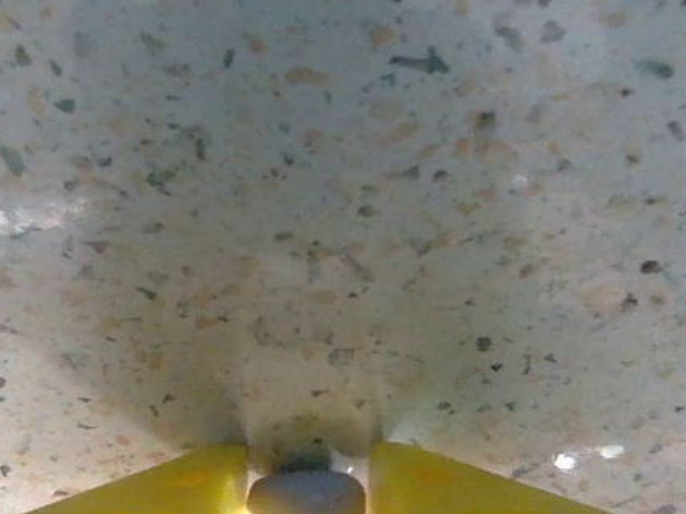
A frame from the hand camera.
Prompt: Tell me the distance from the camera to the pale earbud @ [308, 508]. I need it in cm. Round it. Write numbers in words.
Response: nine centimetres

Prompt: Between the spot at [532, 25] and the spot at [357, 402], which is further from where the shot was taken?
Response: the spot at [357, 402]

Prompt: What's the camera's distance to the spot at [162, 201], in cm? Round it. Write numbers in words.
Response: seven centimetres

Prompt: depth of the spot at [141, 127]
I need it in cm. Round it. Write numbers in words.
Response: six centimetres

